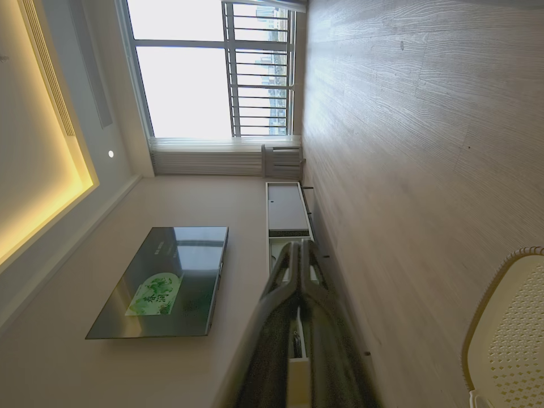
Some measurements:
The spot at pixel <93, 238> appears at a camera distance of 2.91m.
Of the two, the spot at pixel <384, 270> and the spot at pixel <45, 73>, the farther is the spot at pixel <45, 73>.
The direct distance between the spot at pixel <45, 73> and the spot at pixel <93, 238> works out to 1.69m.
When the spot at pixel <488, 90> and the spot at pixel <152, 325> are compared by distance to the camera, the closer is the spot at pixel <488, 90>.
Behind the spot at pixel <52, 124>, at a greater camera distance, sits the spot at pixel <187, 164>, by 0.98m.
The estimated distance from the spot at pixel <52, 124> to the spot at pixel <384, 270> is 3.47m.
